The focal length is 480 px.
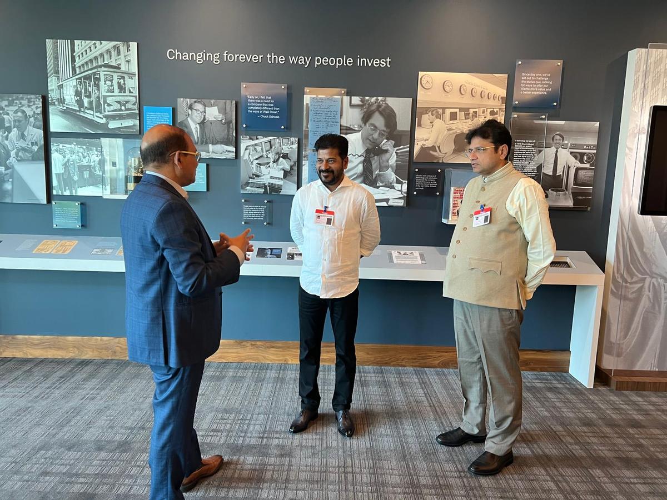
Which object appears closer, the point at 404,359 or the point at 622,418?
the point at 622,418

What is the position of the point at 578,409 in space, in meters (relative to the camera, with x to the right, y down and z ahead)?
(1.62, 1.06, 3.19)

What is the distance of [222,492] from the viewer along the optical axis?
88.2 inches

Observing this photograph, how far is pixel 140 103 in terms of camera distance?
3604 mm

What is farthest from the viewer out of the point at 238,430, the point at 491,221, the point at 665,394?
the point at 665,394

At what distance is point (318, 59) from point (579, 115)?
1988mm

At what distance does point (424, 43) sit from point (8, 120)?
3.15m

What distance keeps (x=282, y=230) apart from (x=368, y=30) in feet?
5.30

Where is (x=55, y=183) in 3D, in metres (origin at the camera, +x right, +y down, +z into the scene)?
(-2.12, -0.51, 3.67)

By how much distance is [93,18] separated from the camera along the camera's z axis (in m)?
3.51

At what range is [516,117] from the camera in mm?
3580

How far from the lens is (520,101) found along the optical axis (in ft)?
11.7

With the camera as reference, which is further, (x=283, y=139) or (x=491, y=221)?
(x=283, y=139)

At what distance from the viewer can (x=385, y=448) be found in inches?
105

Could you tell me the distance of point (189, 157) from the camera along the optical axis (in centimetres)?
186

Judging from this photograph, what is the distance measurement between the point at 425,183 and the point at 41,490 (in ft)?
9.83

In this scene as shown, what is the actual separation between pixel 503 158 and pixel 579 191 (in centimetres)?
163

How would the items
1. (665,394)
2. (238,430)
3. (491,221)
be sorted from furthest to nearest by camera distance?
(665,394)
(238,430)
(491,221)

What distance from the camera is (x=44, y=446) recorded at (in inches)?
101

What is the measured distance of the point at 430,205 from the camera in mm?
3723

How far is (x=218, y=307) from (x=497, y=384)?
145cm

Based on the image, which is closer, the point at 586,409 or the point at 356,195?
the point at 356,195

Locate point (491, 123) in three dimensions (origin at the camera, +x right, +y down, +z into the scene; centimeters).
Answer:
(77, -61, 234)
